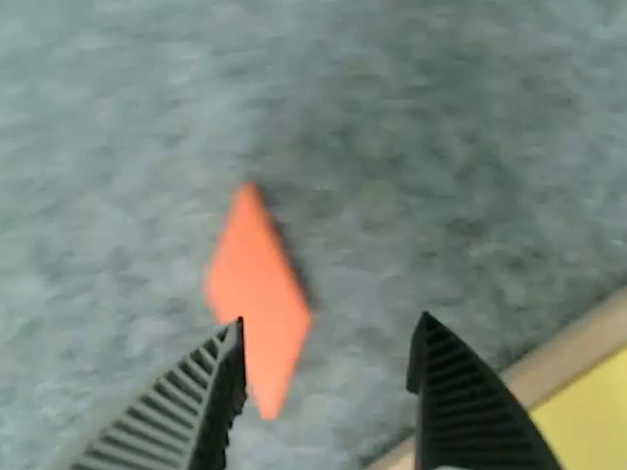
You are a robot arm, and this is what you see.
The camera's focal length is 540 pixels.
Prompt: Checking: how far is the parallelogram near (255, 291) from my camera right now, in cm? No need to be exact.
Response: around 17 cm

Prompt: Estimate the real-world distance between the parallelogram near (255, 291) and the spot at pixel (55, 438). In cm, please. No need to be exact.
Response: around 9 cm

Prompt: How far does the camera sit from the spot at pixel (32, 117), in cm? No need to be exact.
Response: around 18 cm

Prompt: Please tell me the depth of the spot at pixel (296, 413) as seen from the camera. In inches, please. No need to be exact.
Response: around 7 in

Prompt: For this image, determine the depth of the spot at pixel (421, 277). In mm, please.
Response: around 174 mm

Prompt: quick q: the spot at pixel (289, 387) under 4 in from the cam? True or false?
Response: false

